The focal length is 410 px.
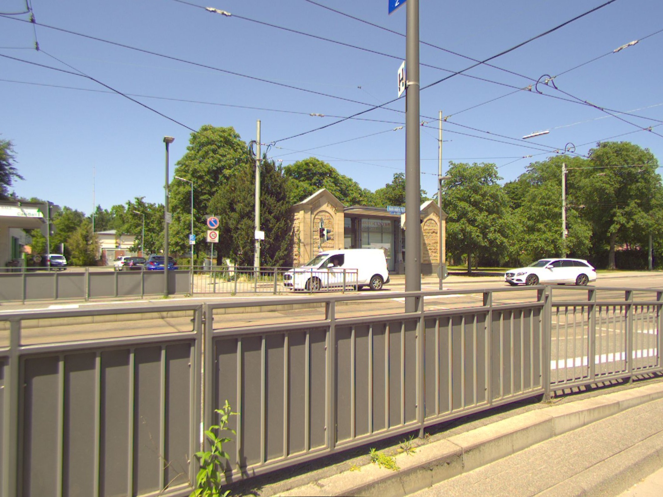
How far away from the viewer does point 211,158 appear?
121 feet

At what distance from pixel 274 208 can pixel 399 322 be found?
16.3 m

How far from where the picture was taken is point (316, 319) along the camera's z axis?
30.6 feet

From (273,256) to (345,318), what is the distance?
1513 cm

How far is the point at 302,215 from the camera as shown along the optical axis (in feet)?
79.2

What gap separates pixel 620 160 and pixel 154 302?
165 ft

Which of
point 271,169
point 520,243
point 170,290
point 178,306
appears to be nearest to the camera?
point 178,306

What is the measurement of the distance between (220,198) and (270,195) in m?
2.92

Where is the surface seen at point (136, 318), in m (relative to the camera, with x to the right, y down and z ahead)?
(-4.50, 1.56, 9.32)

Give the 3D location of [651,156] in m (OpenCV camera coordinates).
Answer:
(36.58, -10.12, 47.42)

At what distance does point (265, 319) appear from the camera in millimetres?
9312

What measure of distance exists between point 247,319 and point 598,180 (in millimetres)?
46514

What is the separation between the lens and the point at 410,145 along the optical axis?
288 cm

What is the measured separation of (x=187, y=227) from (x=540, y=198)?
33875mm

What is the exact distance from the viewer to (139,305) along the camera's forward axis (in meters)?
9.48

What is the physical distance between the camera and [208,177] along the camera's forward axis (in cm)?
3658

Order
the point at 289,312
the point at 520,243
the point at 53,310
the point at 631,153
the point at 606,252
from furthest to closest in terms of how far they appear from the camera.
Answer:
the point at 606,252 > the point at 631,153 > the point at 520,243 > the point at 289,312 > the point at 53,310

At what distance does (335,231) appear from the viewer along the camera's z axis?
25360 mm

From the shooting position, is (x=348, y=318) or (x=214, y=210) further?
(x=214, y=210)

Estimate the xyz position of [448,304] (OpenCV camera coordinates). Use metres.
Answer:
(3.57, 1.63, 12.49)

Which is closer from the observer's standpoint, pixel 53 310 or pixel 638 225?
pixel 53 310

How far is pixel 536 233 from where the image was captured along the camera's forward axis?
3973 cm

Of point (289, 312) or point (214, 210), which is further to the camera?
point (214, 210)
